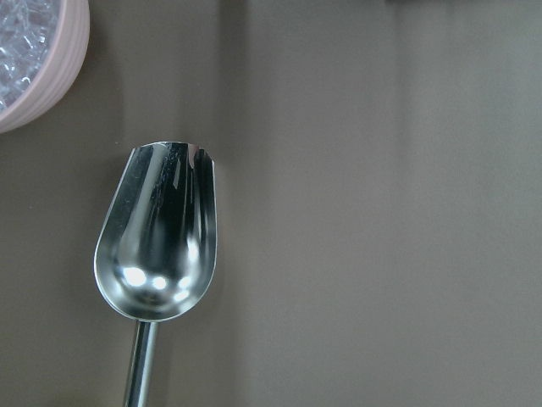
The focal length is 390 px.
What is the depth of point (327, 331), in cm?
35.4
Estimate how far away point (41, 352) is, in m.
0.367
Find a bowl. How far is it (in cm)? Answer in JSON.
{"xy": [72, 51], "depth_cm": 27.6}
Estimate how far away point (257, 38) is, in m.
0.339
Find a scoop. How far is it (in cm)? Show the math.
Pixel: (157, 237)
Edge pixels: (94, 274), (212, 274)
Size in the image = 212 - 94 = 118 px
Physical size ~ 9.6 cm
Depth = focal length * physical size / size in the image = 390 * 9.6 / 118 = 31.7 cm
